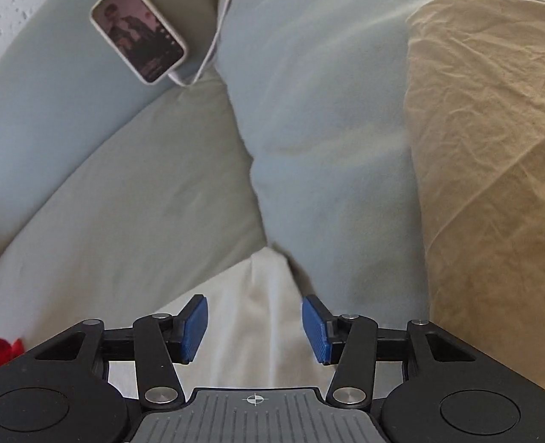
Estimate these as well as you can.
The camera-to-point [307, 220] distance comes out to 199 mm.
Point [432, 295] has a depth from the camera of 116 mm.
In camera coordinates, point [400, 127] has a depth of 156 mm.
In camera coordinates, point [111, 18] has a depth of 329 mm.
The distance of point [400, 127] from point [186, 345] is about 146 mm.
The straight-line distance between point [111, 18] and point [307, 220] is 391 mm.
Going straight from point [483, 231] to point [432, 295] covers 37 mm.
